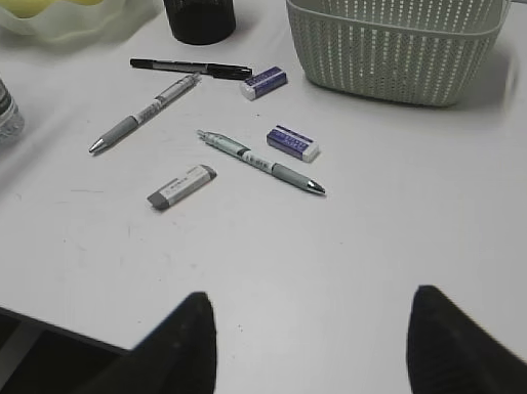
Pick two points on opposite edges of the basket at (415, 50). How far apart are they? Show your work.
Actual span: about 18.3 cm
Edge pixels: (296, 51), (488, 51)
Apparent span = 488 - 296 = 192 px
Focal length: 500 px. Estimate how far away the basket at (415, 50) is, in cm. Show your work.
Distance from the camera = focal length * actual span / apparent span = 500 * 18.3 / 192 = 47.7 cm
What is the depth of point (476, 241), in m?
0.408
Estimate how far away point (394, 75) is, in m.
0.482
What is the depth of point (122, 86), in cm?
54.6
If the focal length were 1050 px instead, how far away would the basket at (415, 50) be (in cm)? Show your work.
Distance from the camera = focal length * actual span / apparent span = 1050 * 18.3 / 192 = 100.1 cm
